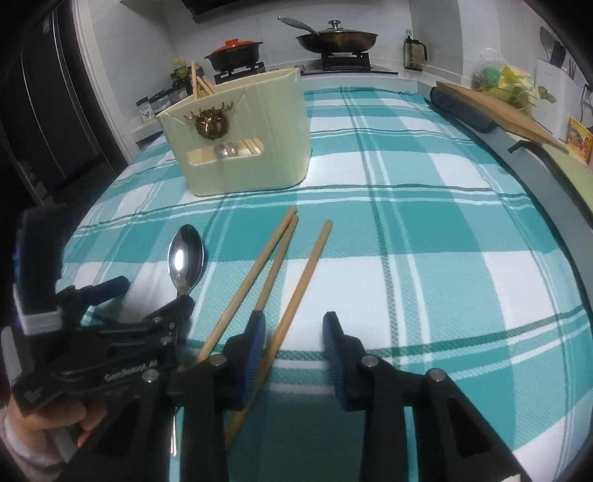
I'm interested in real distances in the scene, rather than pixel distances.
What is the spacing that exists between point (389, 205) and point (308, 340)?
5.85 inches

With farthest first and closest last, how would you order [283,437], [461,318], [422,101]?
1. [422,101]
2. [461,318]
3. [283,437]

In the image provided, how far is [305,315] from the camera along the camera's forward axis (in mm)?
154

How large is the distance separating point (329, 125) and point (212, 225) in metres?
0.284

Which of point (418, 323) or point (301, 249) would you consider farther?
point (301, 249)

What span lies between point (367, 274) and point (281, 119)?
6.38 inches

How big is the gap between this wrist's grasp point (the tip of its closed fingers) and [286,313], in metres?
0.027

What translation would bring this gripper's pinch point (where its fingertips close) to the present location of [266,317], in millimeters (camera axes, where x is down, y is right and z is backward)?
(7, -20, -29)

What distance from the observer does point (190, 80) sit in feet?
2.677

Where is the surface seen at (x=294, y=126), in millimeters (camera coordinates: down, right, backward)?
(-134, 2, -209)

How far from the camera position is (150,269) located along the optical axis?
0.210 metres

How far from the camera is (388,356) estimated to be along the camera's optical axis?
0.412 ft

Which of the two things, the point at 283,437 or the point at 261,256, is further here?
the point at 261,256

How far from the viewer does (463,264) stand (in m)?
0.151

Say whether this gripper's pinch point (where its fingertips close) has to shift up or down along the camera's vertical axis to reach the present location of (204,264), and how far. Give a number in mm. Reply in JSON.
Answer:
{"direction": "up", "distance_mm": 29}

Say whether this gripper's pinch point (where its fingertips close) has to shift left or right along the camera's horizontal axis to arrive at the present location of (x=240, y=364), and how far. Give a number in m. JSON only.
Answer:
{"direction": "left", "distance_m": 0.020}

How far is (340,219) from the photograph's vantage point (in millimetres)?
205

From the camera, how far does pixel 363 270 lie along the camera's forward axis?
168 mm

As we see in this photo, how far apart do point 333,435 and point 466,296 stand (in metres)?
0.136

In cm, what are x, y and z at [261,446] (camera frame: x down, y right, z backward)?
(11.5, -1.9, -10.1)

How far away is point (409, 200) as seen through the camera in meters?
0.206

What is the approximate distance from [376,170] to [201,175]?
0.690 ft

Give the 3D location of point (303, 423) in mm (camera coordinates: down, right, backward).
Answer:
(99, 6, -109)

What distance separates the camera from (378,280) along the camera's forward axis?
0.160 meters

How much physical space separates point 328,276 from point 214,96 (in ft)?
0.638

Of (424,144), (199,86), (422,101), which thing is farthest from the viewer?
(422,101)

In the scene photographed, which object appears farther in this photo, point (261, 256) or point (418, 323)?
point (261, 256)
